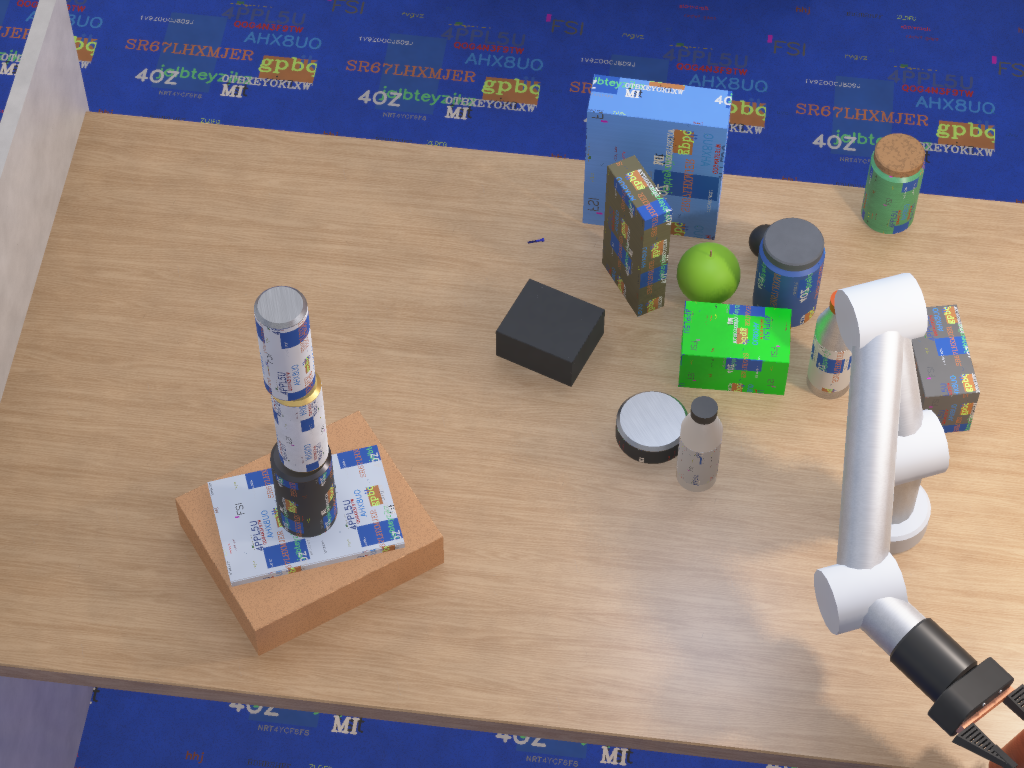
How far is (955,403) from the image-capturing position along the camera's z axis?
2850mm

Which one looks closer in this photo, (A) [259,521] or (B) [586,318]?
(A) [259,521]

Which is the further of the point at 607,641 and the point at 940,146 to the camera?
the point at 940,146

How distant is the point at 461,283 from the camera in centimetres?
302.3

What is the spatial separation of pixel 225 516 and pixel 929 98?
1893mm

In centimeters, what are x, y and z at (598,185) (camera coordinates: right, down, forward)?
(10.5, -24.2, 301.1)

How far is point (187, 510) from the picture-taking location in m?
2.77

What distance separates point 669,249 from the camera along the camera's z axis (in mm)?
3054

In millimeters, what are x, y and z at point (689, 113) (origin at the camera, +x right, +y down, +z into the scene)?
(208, -318, 2899)

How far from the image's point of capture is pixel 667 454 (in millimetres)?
2860

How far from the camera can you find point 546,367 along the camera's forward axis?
2929mm

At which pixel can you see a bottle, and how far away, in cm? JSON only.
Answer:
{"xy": [699, 446], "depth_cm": 277.5}

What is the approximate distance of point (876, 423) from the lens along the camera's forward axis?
262.7 centimetres

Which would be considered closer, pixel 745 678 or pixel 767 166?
pixel 745 678

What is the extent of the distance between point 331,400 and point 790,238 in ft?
1.89

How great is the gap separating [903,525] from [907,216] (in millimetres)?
448

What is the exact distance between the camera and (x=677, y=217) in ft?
9.96

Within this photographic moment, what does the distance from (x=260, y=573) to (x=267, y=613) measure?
0.153ft
